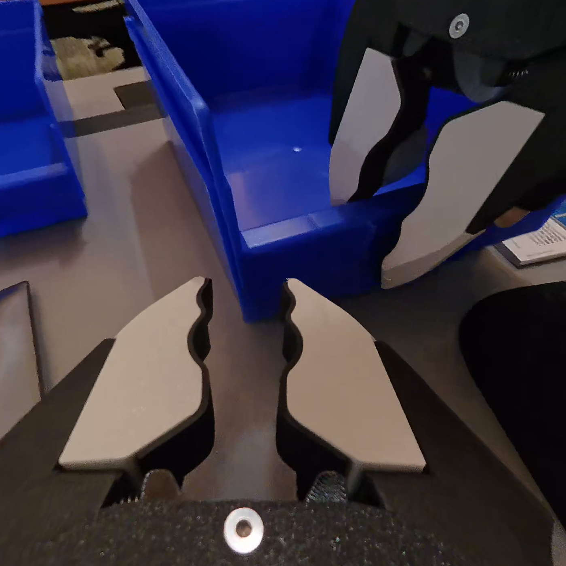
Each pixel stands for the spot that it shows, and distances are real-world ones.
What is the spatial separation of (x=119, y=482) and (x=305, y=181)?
0.857ft

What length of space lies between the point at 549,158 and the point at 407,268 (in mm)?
63

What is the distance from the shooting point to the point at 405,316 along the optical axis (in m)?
0.21

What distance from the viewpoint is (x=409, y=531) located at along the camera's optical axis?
49 millimetres

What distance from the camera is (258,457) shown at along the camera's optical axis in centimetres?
15.1

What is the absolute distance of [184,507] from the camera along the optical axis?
4.7cm

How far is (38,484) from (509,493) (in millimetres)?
84

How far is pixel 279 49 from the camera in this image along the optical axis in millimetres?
356

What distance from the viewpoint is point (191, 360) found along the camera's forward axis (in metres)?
0.08

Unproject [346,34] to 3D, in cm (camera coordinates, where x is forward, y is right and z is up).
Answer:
(14.7, 2.5, 10.1)

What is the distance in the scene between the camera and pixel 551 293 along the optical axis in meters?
0.21

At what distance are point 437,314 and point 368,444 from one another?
16.7cm

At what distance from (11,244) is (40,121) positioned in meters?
0.23

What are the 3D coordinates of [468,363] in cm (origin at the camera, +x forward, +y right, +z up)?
(18.7, 9.9, -4.6)

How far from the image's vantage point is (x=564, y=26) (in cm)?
9.7

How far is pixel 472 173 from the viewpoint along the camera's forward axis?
124mm

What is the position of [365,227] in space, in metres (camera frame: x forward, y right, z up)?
(0.154, 0.035, 0.023)
